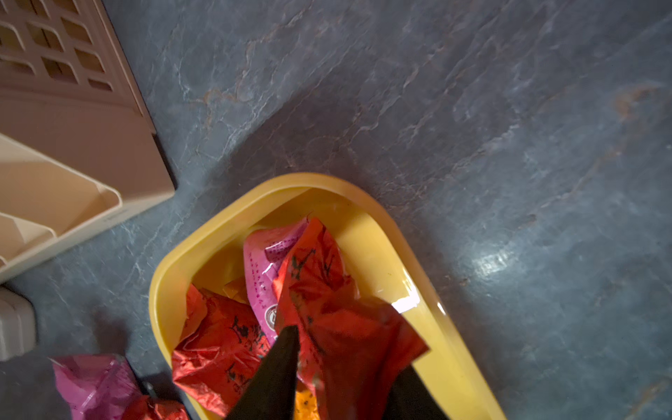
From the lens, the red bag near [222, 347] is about 13.9 centimeters away.
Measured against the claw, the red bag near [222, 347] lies left.
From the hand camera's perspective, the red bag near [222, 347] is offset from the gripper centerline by 4.3 centimeters down.
